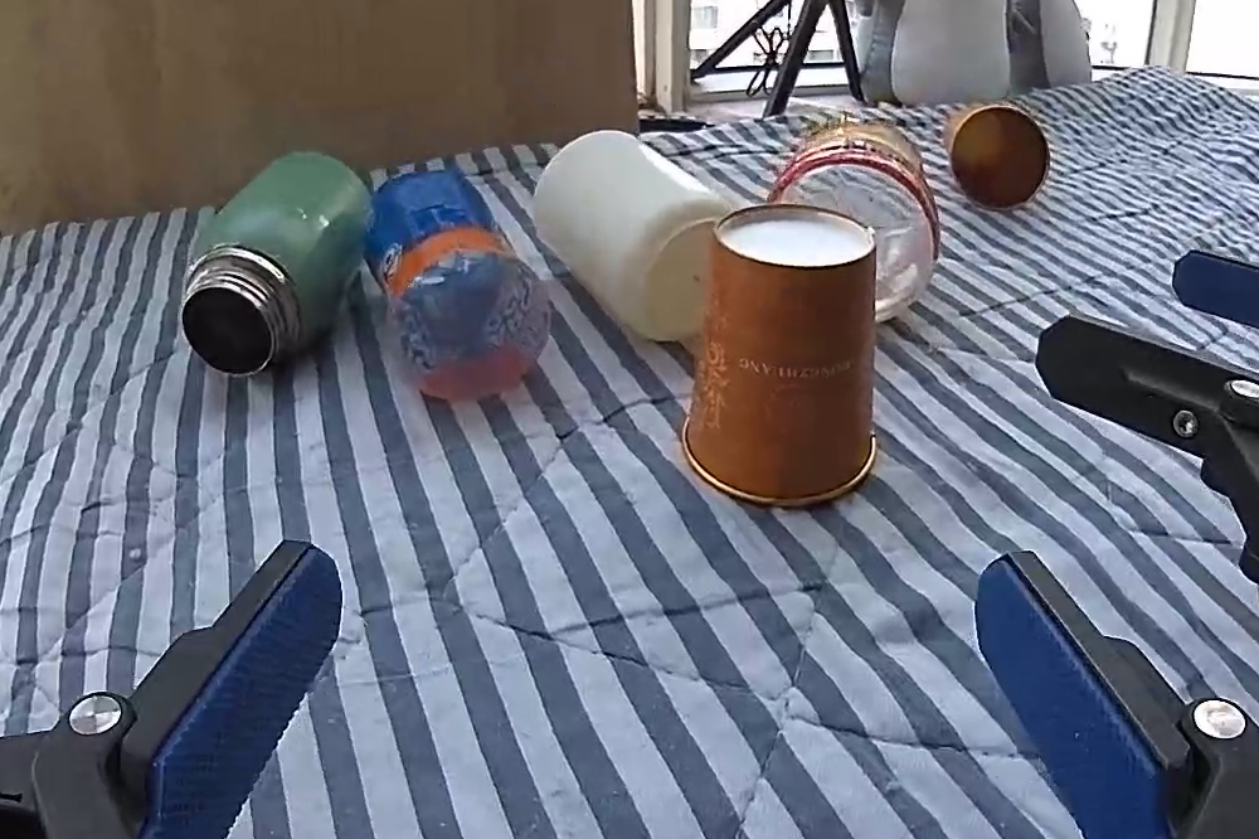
A curtain drawn sideways across the camera's view hides the green steel flask sooner than the orange-brown paper cup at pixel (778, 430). Was it drawn from the right or left?

left

Suppose the image is mirrored top-to-bottom; is the green steel flask then positioned higher in it than the orange-brown paper cup?

no

If the orange-brown paper cup and the green steel flask got mixed up and traded places, where would the orange-brown paper cup sit relative to the green steel flask afterward, left or right?

left

